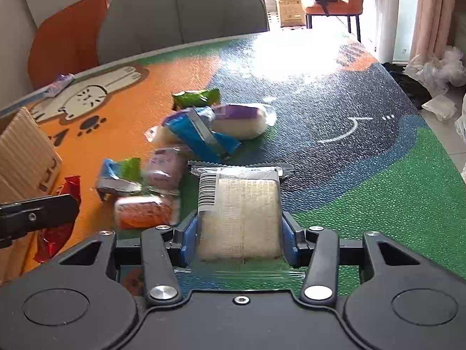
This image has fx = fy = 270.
What does the pale wafer pack measure across? (Unit: centimetres) Answer in a sentence.
The width across the pale wafer pack works out to 4.1 cm.
Between the table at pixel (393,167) and the pale wafer pack, which is nearer the lens? Answer in a sentence.
Checking the pale wafer pack against the table, the one with less depth is the pale wafer pack.
